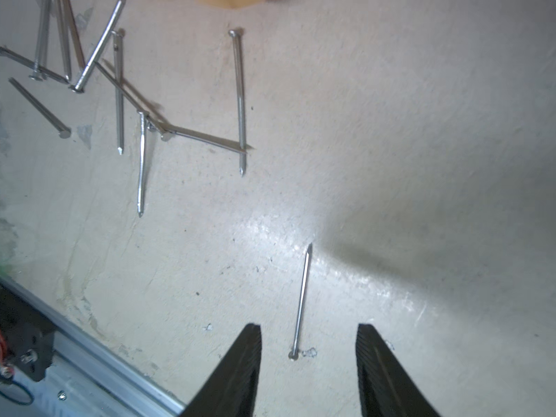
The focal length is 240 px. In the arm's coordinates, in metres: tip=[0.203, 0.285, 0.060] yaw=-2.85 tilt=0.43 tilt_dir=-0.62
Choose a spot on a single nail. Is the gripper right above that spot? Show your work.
Single nail: at (301, 299)
Spot straight below the gripper: (332, 281)
Offset right in the image ≈ -0.020 m
Offset up in the image ≈ -0.014 m
Image right, in the arm's axes = (cos(yaw), sin(yaw)) = (cos(-2.85), sin(-2.85)) = (-0.958, -0.287)
Image up, in the arm's axes = (-sin(yaw), cos(yaw)) = (0.287, -0.958)
Move = offset right × image right + offset up × image up = -0.020 × (-0.958, -0.287) + (-0.014) × (0.287, -0.958) = (0.015, 0.019) m
New position = tip + move = (0.203, 0.285) + (0.015, 0.019) = (0.218, 0.304) m
Distance to move = √(0.015² + 0.019²) = 0.024 m
Lined up (within 0.02 m)? 0.024 ≥ 0.02, so no
